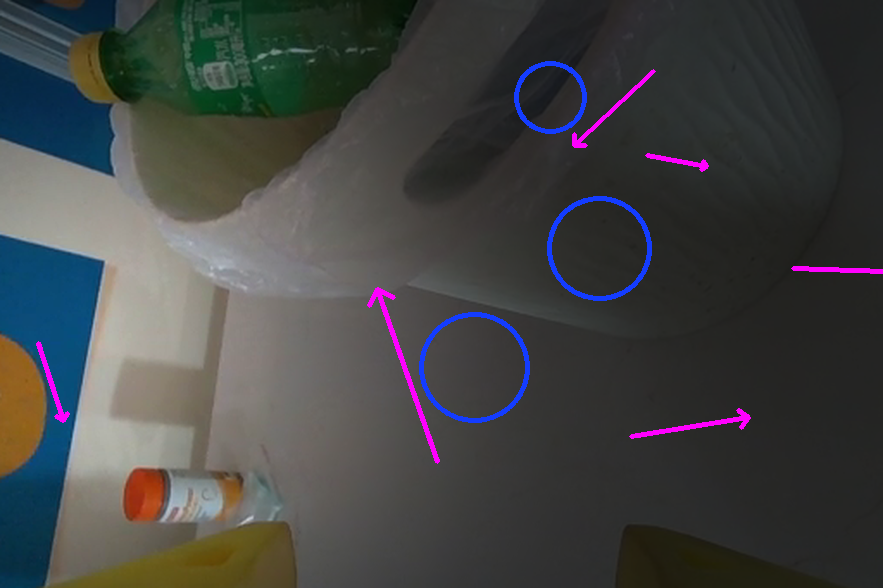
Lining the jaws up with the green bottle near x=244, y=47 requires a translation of 84 mm left and 46 mm up.
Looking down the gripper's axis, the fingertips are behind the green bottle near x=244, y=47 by 219 mm.
